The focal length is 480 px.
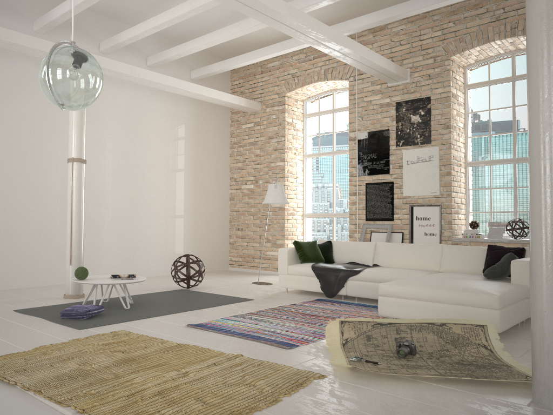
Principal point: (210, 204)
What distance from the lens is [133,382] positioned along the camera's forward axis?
308cm

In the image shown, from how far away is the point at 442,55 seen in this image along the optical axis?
778 cm

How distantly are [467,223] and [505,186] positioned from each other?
0.82 metres

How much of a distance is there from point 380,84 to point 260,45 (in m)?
2.81

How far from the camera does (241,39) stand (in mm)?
9754

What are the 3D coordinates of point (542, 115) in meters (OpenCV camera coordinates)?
(1.91, -0.52, 2.77)

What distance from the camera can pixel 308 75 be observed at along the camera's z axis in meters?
9.57

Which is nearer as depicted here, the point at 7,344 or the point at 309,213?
the point at 7,344

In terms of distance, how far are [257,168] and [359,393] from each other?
7.73 meters

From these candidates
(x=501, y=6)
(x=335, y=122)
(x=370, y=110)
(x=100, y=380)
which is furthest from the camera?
(x=335, y=122)

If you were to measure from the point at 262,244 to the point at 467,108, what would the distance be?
15.1 feet

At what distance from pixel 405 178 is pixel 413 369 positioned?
5.33 m

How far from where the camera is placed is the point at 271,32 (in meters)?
9.38

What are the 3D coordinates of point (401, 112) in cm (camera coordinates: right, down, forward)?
(326, -158, 821)

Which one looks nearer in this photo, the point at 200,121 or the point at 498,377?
the point at 498,377

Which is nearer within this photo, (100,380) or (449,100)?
(100,380)

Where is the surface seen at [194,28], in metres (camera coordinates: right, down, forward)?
(-0.31, -3.39, 9.26)

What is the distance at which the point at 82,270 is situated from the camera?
225 inches

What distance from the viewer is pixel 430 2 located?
22.0ft

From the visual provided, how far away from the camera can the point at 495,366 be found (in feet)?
11.6

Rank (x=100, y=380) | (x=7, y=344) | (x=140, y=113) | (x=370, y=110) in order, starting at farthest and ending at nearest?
1. (x=140, y=113)
2. (x=370, y=110)
3. (x=7, y=344)
4. (x=100, y=380)

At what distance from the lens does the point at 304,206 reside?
33.9 feet

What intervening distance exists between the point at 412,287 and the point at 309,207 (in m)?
5.48
